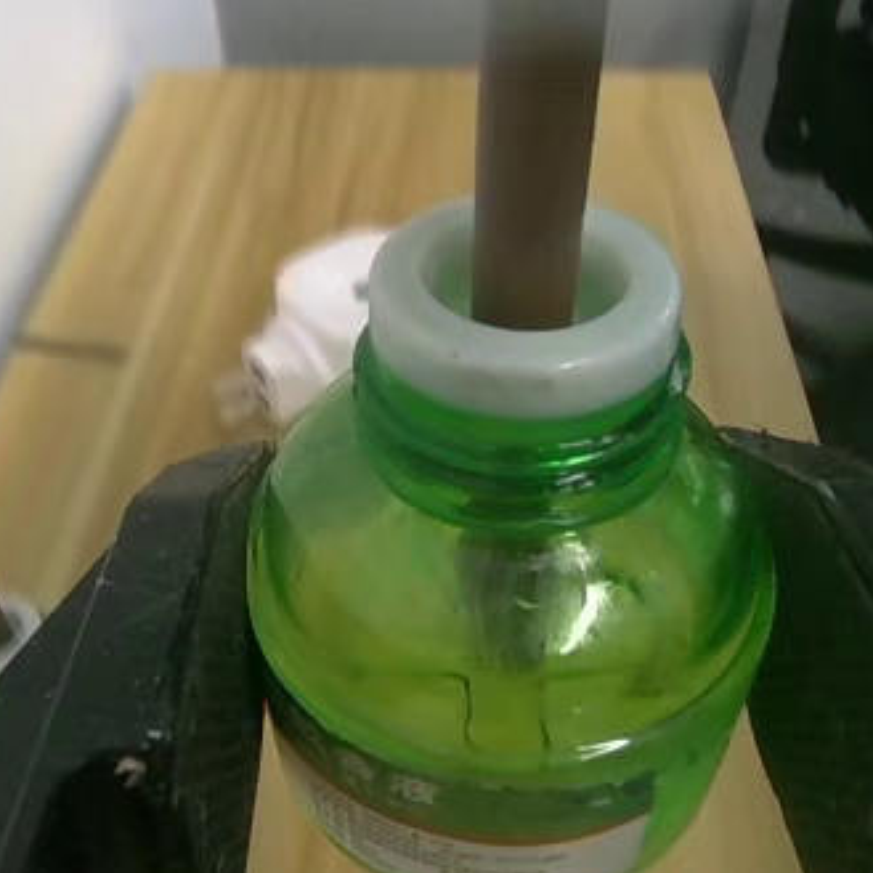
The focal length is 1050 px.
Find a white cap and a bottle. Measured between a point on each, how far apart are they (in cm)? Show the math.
White cap: pixel (574, 372), depth ≈ 6.3 cm
Bottle: pixel (513, 579), depth ≈ 7.1 cm
Offset across the image ≈ 1.4 cm
Depth offset = 7.1 - 6.3 = 0.8 cm
Straight-line distance = √(offset across the image² + depth offset²) = √(1.4² + 0.8²) = 1.6 cm
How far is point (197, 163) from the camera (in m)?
0.49
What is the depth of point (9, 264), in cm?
42.3
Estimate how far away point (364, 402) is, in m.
0.07
